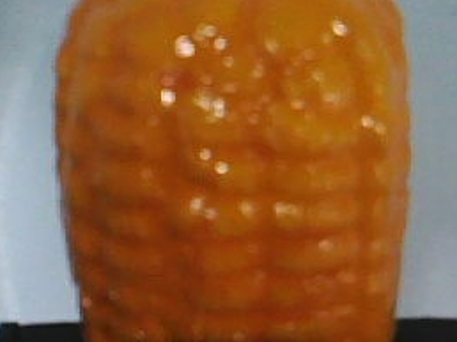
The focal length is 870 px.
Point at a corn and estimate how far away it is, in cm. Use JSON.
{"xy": [231, 64], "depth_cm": 8.7}
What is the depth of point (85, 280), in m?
0.097
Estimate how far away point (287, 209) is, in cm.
8.9
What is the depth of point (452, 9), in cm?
14.5
